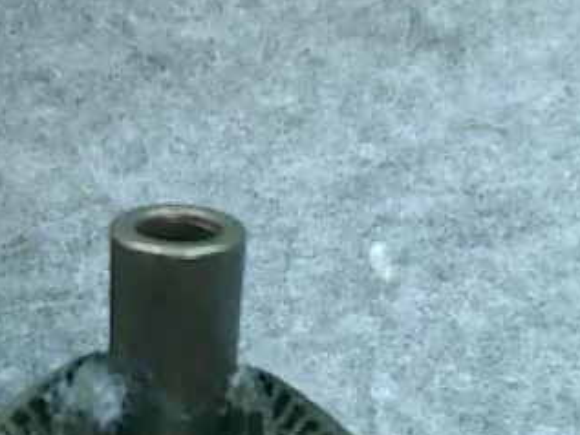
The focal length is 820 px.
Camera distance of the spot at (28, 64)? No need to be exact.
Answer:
22 centimeters
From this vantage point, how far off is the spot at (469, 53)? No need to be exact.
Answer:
22 centimeters
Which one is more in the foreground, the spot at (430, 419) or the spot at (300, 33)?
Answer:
the spot at (430, 419)
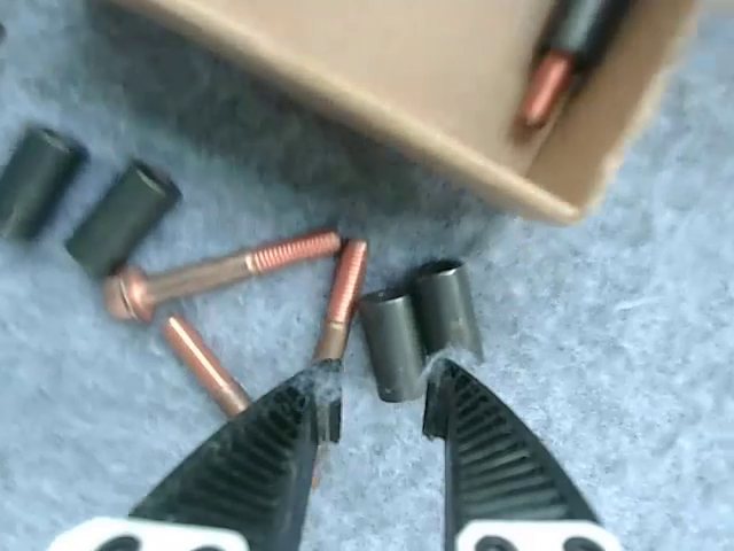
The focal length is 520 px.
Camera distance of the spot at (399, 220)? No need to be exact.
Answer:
17 centimeters
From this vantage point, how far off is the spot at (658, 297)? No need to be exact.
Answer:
18 centimeters
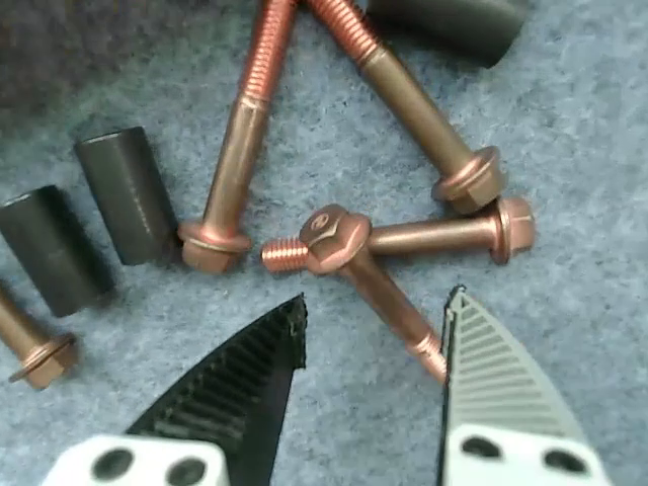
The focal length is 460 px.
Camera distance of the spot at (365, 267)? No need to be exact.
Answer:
12 centimeters
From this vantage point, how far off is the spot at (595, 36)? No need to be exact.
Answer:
12 centimeters
